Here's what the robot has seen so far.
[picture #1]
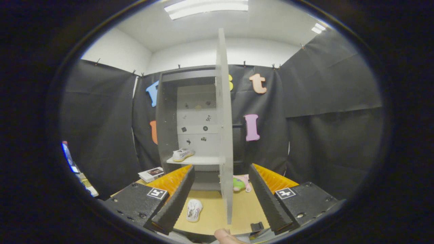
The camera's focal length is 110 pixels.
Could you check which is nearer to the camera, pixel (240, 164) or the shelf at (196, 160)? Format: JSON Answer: {"estimate": "shelf at (196, 160)"}
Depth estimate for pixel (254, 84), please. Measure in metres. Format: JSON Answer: {"estimate_m": 1.077}
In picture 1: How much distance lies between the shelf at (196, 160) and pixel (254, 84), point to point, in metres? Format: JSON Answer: {"estimate_m": 1.013}
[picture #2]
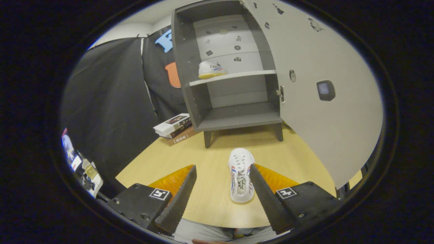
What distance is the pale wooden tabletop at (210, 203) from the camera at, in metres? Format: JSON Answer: {"estimate_m": 0.226}
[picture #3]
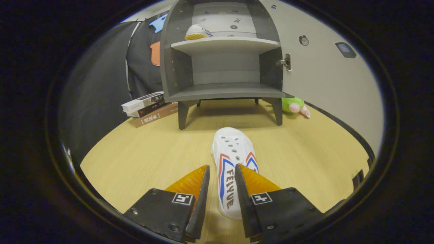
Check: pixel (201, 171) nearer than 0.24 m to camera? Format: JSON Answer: {"estimate": true}
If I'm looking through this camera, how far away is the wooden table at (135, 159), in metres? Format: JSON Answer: {"estimate_m": 0.209}
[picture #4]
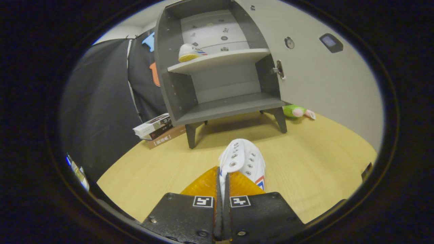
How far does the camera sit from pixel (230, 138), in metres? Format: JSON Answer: {"estimate_m": 0.418}
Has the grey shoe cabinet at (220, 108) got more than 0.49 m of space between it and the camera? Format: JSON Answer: {"estimate": false}
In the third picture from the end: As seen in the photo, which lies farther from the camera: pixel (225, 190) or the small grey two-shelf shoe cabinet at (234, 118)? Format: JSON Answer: {"estimate": "small grey two-shelf shoe cabinet at (234, 118)"}
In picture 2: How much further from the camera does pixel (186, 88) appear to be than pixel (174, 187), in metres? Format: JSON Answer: {"estimate_m": 0.313}
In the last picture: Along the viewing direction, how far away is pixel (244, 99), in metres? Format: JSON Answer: {"estimate_m": 0.427}
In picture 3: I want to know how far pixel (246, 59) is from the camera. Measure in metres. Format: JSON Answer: {"estimate_m": 0.451}
